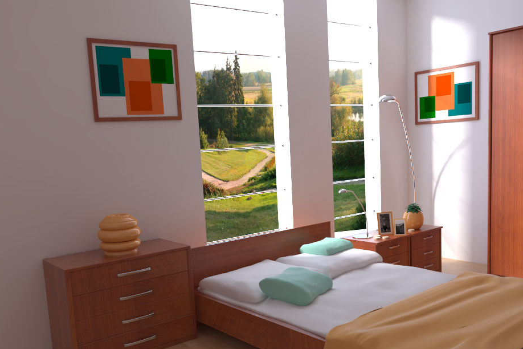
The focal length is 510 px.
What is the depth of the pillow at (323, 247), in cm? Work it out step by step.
Endpoints: (300, 246), (353, 246)
Real size ≈ 40.1 cm
Size in the image = 353 - 300 = 53 px
Distance from the camera = focal length × real size / size in the image = 510 × 40.1 / 53 = 385.9 cm
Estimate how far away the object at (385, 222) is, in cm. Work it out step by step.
Endpoints: (384, 212), (386, 235)
Real size ≈ 19.3 cm
Size in the image = √((386 - 384)² + (235 - 212)²) = 23 px
Distance from the camera = focal length × real size / size in the image = 510 × 19.3 / 23 = 428.0 cm
